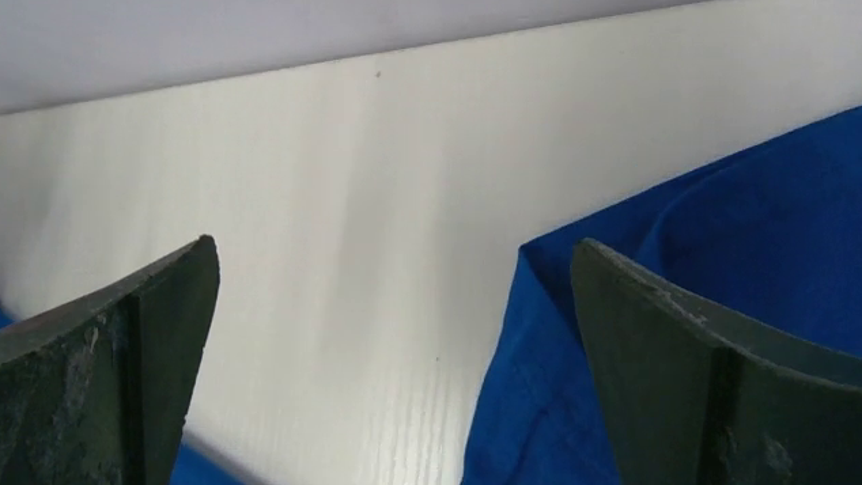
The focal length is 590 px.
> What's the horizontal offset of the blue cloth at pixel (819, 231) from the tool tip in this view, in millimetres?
110 mm right.
